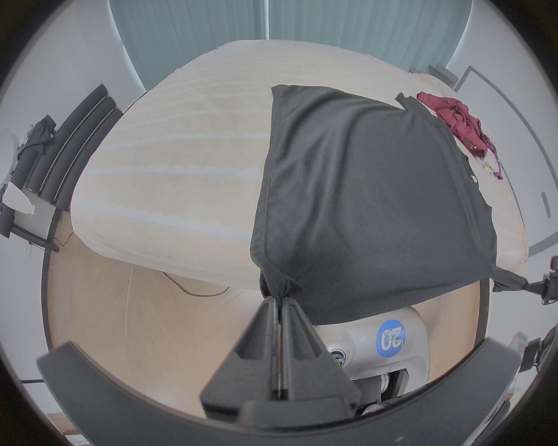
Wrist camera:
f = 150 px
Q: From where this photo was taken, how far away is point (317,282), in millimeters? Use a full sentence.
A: The camera sees point (317,282) at a depth of 149 mm.
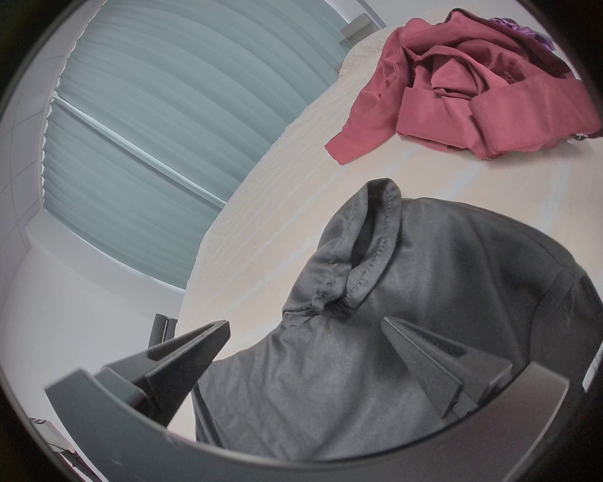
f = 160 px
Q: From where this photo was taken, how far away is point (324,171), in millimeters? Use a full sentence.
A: The camera sees point (324,171) at a depth of 275 mm.
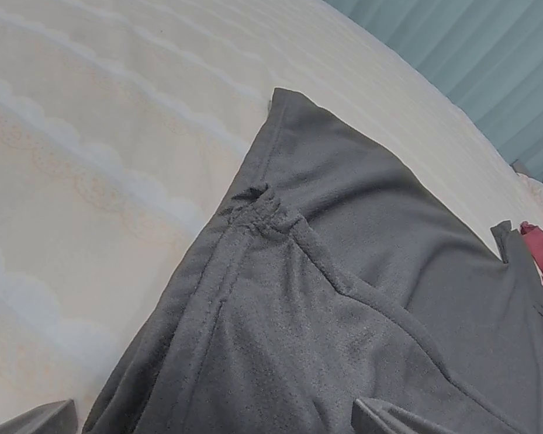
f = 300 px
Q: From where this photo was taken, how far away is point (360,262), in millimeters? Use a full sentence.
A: The camera sees point (360,262) at a depth of 193 mm.
